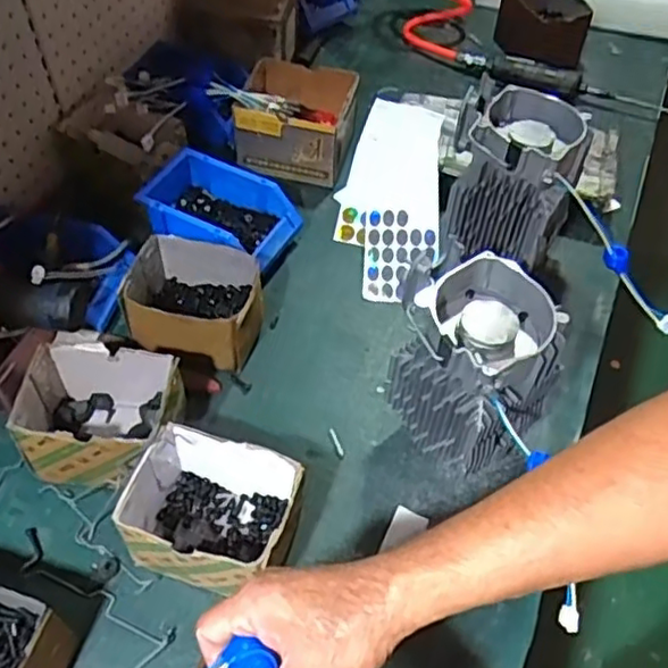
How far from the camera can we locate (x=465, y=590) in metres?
0.396

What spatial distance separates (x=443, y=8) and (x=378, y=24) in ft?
0.386

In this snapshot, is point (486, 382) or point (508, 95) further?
point (508, 95)

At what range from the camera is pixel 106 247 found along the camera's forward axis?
0.850 metres

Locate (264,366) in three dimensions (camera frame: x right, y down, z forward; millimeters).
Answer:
(-81, 38, 830)

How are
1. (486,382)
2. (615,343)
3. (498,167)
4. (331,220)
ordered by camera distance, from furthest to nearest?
(615,343)
(331,220)
(498,167)
(486,382)

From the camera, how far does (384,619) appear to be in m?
0.403

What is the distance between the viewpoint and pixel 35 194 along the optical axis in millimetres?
920

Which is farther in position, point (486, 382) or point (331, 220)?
point (331, 220)

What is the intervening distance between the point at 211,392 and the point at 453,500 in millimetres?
288

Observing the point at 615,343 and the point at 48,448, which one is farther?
the point at 615,343

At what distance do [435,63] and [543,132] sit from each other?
0.443 metres

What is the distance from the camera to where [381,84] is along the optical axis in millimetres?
1139

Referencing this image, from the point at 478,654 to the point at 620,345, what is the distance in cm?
123.0

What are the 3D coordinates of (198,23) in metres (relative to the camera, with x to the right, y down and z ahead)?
(-0.203, -0.464, 1.071)

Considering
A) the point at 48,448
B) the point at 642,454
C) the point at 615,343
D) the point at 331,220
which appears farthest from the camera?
the point at 615,343

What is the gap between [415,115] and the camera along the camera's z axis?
3.308 ft

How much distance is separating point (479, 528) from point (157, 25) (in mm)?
926

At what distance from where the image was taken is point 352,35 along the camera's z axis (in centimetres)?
120.1

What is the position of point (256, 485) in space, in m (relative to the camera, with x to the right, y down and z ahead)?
(-0.077, 0.150, 0.708)

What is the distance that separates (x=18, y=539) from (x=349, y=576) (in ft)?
1.389

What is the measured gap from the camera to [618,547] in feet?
1.221

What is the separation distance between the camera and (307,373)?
838 mm
